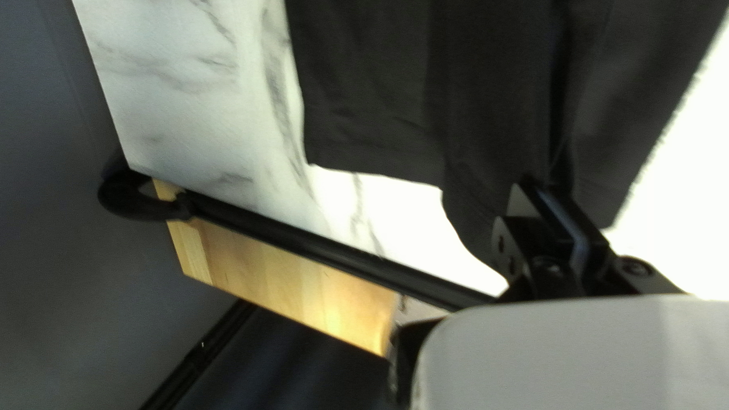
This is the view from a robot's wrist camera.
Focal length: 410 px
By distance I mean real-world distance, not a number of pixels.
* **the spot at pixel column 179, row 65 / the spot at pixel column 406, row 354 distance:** 31 centimetres
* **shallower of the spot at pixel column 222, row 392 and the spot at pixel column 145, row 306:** the spot at pixel column 145, row 306
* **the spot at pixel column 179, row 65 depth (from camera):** 32 centimetres
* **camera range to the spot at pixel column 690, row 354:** 7 centimetres
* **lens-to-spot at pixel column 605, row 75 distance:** 19 centimetres
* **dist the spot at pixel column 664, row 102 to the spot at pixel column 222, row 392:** 68 centimetres
